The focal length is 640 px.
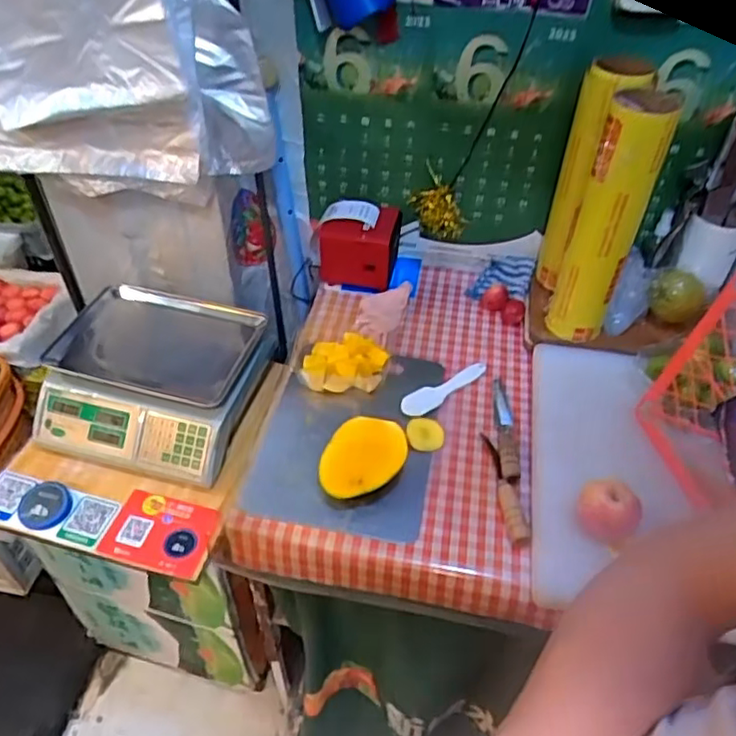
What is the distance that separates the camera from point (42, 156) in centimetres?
96.3

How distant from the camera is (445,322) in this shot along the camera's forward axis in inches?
43.34

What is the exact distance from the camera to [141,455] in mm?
1048

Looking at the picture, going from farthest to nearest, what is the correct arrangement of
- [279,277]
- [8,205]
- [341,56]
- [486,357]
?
[8,205] → [279,277] → [486,357] → [341,56]

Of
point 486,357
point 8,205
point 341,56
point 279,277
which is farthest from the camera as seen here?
point 8,205

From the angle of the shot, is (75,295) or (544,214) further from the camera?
(75,295)

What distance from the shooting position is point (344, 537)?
2.603ft

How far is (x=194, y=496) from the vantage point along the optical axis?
1033 mm

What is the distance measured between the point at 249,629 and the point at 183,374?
0.535 metres

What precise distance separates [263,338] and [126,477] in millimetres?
331

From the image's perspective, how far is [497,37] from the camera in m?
0.907

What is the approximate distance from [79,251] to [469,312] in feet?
2.409

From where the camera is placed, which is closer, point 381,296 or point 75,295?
point 381,296

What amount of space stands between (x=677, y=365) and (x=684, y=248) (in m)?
0.272

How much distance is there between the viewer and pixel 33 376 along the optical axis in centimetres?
141.1

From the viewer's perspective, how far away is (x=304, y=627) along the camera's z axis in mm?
958

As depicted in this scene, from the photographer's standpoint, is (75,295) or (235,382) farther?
(75,295)

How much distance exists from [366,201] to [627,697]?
2.918 feet

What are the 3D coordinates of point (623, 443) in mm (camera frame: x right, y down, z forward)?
(347, 103, 866)

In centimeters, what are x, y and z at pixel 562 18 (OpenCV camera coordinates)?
(26.6, -47.9, 87.3)

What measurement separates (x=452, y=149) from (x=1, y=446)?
3.599ft

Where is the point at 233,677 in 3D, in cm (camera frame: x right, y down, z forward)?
(-28.0, 64.4, 132.3)

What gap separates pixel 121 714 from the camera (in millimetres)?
1358
